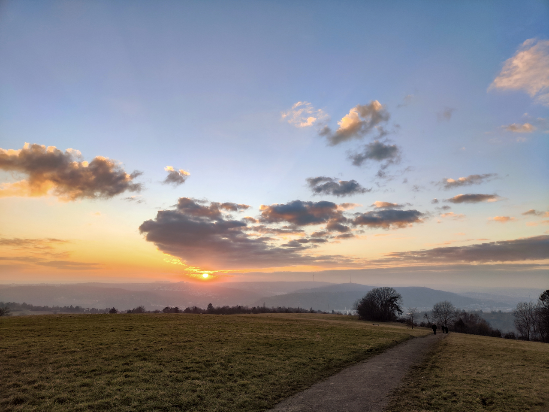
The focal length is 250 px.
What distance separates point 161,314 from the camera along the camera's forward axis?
61.9m

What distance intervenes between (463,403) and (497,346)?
109 feet

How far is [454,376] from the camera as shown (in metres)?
19.6

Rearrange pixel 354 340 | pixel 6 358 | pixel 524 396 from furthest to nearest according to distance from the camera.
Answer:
1. pixel 354 340
2. pixel 6 358
3. pixel 524 396

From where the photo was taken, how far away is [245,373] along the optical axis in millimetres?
18781

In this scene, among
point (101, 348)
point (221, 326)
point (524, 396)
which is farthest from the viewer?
point (221, 326)

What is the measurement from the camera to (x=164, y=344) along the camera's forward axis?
1043 inches

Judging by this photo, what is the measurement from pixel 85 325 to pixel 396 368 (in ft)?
136

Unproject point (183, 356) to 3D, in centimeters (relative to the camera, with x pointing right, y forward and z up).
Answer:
(-798, 2228, -1326)

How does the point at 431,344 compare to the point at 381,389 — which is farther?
the point at 431,344

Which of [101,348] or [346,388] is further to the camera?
[101,348]

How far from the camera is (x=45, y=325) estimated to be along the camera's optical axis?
3462 centimetres

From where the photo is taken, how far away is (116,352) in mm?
22500

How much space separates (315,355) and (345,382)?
23.0ft

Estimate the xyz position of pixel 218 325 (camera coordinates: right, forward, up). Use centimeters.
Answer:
(-992, 4456, -2094)

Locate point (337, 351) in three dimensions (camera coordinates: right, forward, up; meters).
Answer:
(6.70, 26.81, -15.41)

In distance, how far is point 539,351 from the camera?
3412 centimetres

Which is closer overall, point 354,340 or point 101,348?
point 101,348

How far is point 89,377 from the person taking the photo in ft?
54.7

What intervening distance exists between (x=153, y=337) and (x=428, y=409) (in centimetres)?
2840

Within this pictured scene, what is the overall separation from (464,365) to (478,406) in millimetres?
11469

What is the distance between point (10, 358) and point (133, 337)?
35.3 ft

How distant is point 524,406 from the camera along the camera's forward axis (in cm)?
1437
